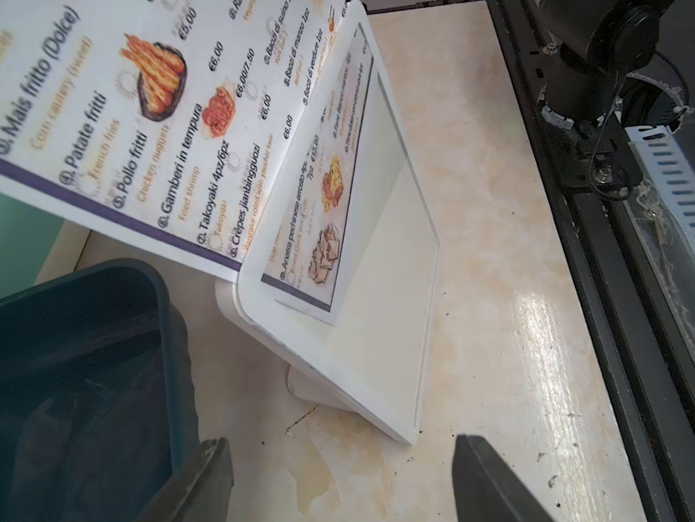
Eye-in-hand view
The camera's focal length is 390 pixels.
Question: Camera frame question: should the TCP go up or down to point at the menu @ (103, 51)?
Answer: up

Question: So is the menu @ (103, 51) left of the fingers, or right of them?
Answer: left

Question: Still short of the dark teal rectangular plastic tray @ (14, 431) after the jaws advance 14in straight ahead? (Y/N)
Answer: N

Question: side-to-side offset of the dark teal rectangular plastic tray @ (14, 431) from fingertips
In inches, please.
Answer: left: 10.7in

Question: Would a 3.3in advance of the TCP along its approach vector fall short of the menu @ (103, 51)? (Y/N)
Answer: N

